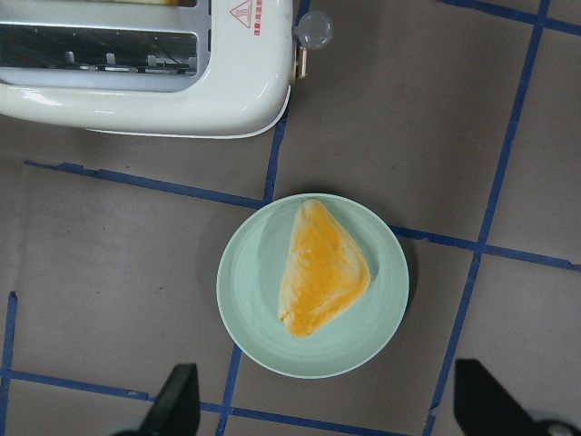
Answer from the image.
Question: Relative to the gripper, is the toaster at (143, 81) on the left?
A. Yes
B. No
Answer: A.

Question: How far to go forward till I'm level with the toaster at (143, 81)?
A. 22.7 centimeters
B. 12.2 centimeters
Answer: B.

